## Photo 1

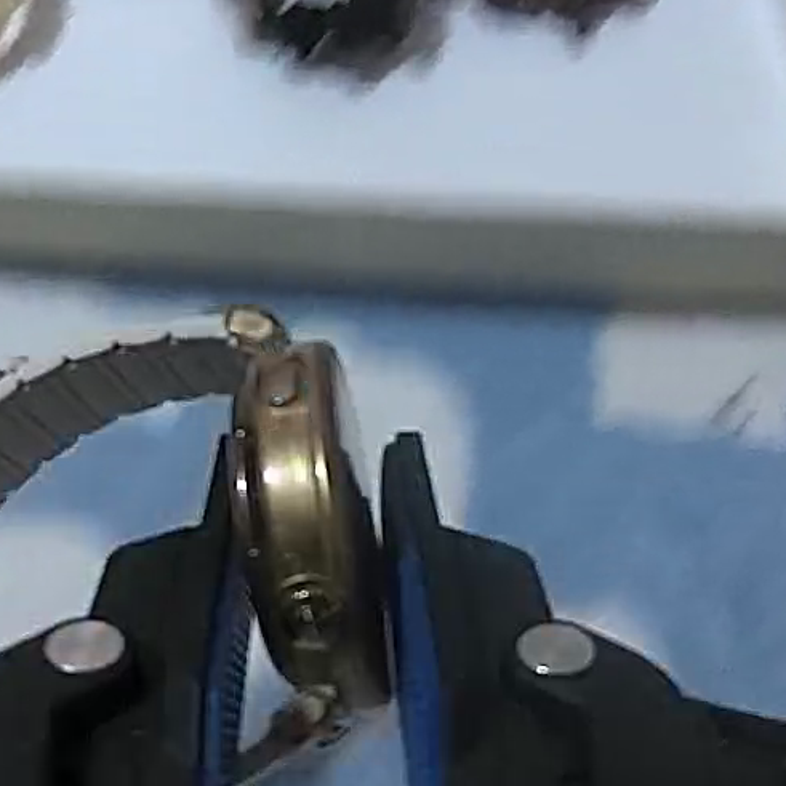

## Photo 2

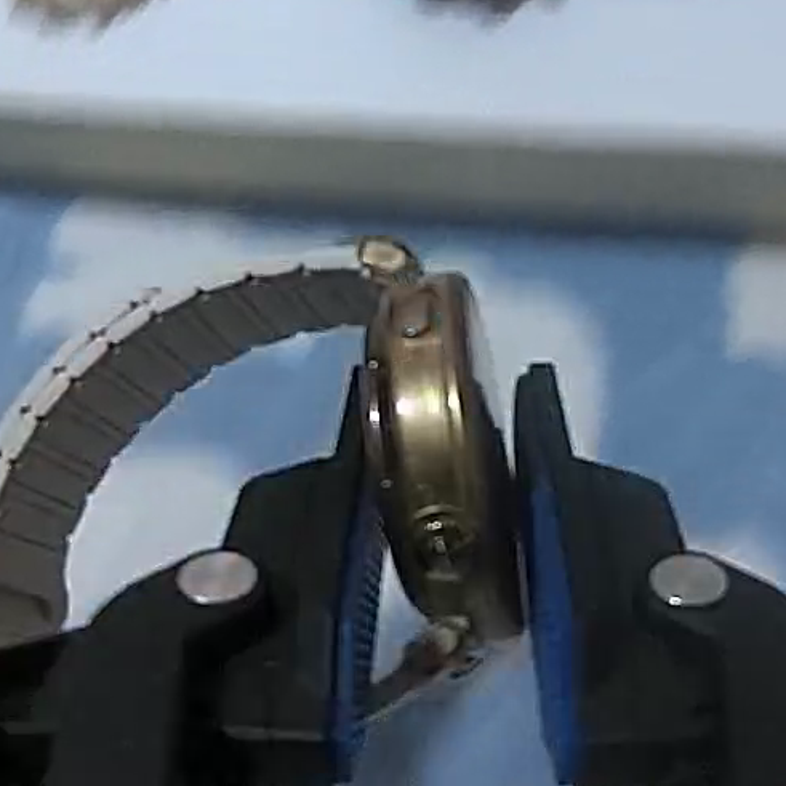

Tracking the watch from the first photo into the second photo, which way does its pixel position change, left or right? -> Right
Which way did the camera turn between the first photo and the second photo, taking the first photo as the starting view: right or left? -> Left
